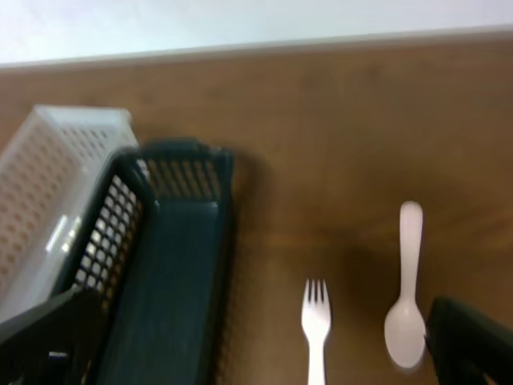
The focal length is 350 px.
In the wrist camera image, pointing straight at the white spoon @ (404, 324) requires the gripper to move down.
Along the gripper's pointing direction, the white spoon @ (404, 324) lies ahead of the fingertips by fifteen centimetres.
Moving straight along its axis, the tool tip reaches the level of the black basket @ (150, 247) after twenty-four centimetres.
